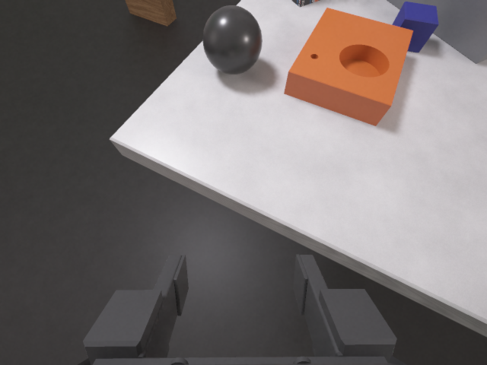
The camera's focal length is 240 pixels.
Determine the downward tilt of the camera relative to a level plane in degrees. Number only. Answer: 64
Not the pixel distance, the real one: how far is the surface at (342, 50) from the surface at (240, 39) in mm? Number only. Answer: 102
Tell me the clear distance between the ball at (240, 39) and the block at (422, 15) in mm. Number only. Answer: 149
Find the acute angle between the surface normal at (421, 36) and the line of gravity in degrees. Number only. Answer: 90
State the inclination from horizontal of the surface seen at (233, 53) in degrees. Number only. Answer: 76
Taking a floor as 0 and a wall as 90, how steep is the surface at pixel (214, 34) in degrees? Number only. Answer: 51
